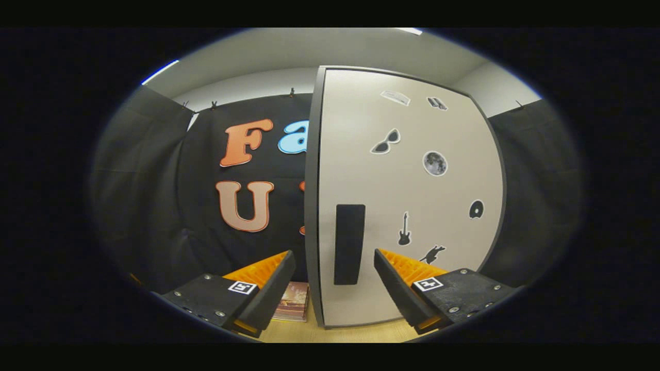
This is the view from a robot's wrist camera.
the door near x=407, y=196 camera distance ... 8.2 in.
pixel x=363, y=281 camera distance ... 8.6 in.
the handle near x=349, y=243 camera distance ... 7.7 in.
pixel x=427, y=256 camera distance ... 8.4 in.
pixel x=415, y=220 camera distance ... 8.3 in.
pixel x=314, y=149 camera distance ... 7.9 in.
